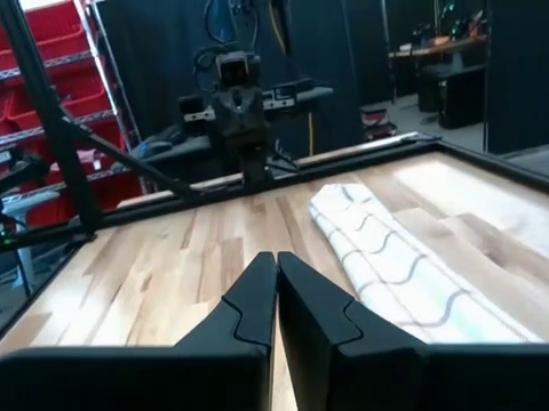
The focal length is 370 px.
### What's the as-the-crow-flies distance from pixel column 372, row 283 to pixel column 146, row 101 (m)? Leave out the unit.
2.30

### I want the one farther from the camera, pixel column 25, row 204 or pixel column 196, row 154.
pixel column 25, row 204

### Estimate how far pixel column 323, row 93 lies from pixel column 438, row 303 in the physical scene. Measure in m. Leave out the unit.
1.06

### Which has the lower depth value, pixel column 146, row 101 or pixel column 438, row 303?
pixel column 438, row 303

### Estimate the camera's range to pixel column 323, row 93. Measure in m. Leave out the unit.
1.28

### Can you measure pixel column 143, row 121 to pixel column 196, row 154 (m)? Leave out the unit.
1.30

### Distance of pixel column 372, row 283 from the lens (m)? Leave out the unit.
0.38

